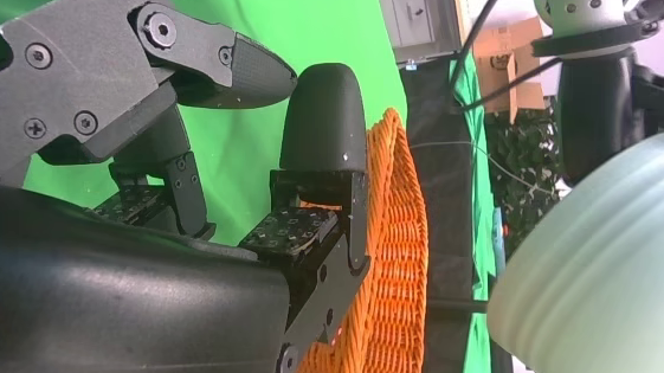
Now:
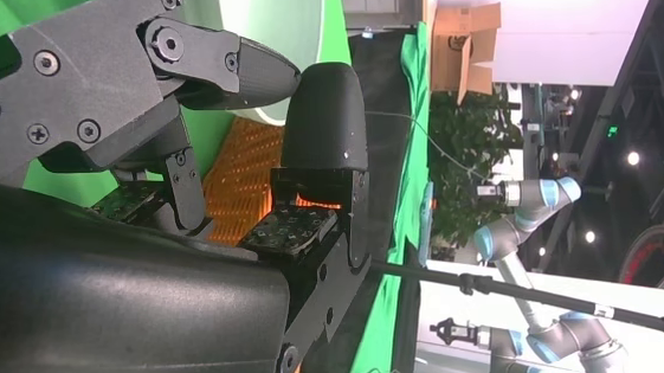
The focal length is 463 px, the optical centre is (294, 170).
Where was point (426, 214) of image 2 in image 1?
[499, 242]
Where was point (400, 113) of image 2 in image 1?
[459, 140]
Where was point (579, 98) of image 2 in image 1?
hidden
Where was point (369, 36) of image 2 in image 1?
[413, 68]
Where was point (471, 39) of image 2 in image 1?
[514, 56]
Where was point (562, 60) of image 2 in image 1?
hidden
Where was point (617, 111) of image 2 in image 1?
out of view
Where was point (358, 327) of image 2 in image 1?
out of view
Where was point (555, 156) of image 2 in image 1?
hidden
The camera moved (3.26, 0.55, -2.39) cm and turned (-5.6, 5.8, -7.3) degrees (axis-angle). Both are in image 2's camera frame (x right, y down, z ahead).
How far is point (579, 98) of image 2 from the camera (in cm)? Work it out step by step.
In image 1: hidden, so can't triangulate
Depth by eye: about 442.8 cm
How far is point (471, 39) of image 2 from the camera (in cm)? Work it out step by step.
In image 1: (514, 56)
Lens distortion: small
Corrected for the turn = (514, 56) rotated by (5.6, -5.8, 7.3) degrees = (479, 39)
Parallax in x = 479 - 471 = 8 px, too small to triangulate
Depth by eye: about 217.3 cm
